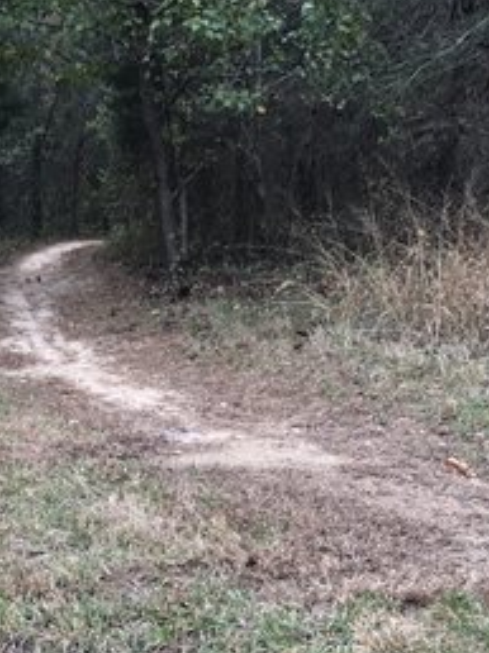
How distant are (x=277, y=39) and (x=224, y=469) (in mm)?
7686

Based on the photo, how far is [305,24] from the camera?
36.8ft

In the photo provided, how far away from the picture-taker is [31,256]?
21841 mm

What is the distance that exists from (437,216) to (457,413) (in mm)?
5123

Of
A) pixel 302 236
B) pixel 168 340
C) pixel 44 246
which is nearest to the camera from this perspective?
pixel 168 340

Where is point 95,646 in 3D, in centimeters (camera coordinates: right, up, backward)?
(-42, -91, -302)

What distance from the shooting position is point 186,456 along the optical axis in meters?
5.67

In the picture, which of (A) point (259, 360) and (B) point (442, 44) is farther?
(B) point (442, 44)

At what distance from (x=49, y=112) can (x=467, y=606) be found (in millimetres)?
25522

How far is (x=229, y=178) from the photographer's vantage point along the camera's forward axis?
15.3 metres

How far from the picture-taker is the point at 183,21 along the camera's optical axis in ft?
35.9

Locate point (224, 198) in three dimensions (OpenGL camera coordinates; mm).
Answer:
(-298, 1796, -15459)

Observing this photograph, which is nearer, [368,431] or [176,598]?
[176,598]

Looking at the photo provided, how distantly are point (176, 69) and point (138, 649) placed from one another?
10.3 m

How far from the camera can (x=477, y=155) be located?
12.4 m

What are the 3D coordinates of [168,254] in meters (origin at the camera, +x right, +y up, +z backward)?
(-0.96, 0.90, -13.63)

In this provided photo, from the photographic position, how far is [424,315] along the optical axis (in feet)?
27.1

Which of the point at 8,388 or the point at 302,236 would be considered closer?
the point at 8,388

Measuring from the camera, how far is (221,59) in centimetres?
1217

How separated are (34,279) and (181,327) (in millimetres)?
7262

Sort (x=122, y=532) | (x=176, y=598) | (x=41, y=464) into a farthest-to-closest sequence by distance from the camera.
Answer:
(x=41, y=464) > (x=122, y=532) > (x=176, y=598)

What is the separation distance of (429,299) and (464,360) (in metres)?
1.14

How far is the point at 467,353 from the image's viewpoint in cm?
744
